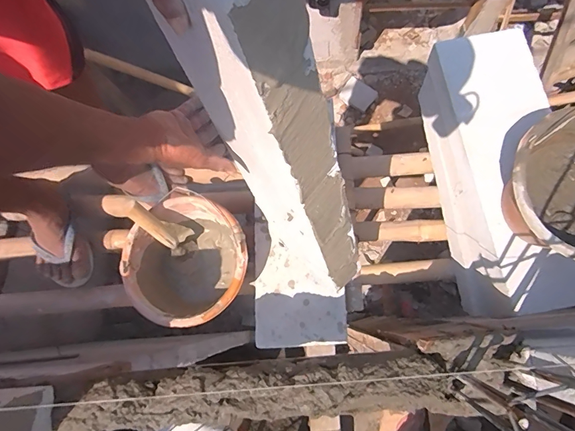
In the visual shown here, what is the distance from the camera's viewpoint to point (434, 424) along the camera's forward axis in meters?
2.42

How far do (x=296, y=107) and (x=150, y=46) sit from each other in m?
1.94

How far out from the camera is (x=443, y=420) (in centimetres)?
239.6

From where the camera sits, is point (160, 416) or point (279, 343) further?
point (279, 343)

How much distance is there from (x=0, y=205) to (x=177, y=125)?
0.46 metres

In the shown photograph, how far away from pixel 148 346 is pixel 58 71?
7.919 ft

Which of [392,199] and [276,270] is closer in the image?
[276,270]

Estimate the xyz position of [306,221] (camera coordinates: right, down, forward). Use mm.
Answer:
(29, 8, 574)

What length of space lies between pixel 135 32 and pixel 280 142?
1.97m

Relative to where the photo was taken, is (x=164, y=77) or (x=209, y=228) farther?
(x=164, y=77)

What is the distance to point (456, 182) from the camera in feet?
2.79

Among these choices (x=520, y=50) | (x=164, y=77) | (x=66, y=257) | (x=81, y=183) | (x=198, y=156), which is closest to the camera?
(x=198, y=156)

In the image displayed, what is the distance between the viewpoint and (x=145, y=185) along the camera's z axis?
95.9 centimetres

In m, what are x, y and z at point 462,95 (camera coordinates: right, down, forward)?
(0.371, -0.255, 0.791)

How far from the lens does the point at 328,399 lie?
56.5 centimetres

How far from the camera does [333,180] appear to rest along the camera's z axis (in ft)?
1.78

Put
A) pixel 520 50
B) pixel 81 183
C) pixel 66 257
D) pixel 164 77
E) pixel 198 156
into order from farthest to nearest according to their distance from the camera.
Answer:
pixel 164 77 > pixel 81 183 > pixel 66 257 > pixel 520 50 > pixel 198 156

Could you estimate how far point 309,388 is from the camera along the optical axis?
579 mm

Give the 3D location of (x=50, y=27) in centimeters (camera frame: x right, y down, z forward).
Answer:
(-33.6, -26.9, 59.3)

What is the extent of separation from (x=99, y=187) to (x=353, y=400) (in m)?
0.89

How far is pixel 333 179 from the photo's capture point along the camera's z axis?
540mm

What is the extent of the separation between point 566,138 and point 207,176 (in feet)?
2.64

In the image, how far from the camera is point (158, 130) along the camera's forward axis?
54.7 cm
